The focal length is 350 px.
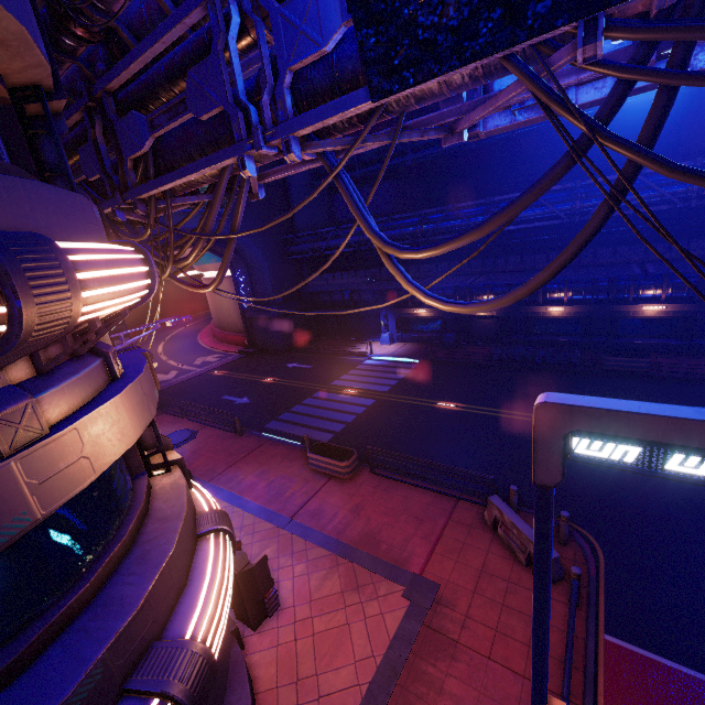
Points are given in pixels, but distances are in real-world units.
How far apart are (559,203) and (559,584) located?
21192 millimetres

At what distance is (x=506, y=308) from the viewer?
84.9ft

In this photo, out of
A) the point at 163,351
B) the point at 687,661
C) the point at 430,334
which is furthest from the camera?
the point at 163,351

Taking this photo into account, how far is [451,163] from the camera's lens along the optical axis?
117 ft

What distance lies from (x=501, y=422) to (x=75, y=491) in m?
17.0

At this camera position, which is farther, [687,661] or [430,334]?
[430,334]

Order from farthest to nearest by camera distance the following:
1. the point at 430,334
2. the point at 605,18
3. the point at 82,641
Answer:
the point at 430,334 > the point at 82,641 > the point at 605,18

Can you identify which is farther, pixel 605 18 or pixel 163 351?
pixel 163 351

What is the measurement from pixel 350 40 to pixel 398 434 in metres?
15.2

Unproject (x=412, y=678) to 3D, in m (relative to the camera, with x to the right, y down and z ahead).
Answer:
(1.29, 7.02, 7.60)

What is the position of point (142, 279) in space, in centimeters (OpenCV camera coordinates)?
(-261, -91, 439)

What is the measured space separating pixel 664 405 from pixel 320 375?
2457 centimetres

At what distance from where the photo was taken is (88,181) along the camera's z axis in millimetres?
10164

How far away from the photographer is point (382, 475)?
46.5ft

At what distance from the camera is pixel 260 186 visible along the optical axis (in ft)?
28.3

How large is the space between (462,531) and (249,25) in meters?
13.2

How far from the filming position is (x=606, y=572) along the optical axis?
941 cm

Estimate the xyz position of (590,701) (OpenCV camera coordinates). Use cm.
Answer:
(463, 677, 684)

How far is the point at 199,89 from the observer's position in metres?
6.13

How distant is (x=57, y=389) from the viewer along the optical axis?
3717 mm

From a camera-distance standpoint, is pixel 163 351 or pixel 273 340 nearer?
pixel 273 340

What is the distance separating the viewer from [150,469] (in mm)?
6672

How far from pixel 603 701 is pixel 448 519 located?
5175 mm
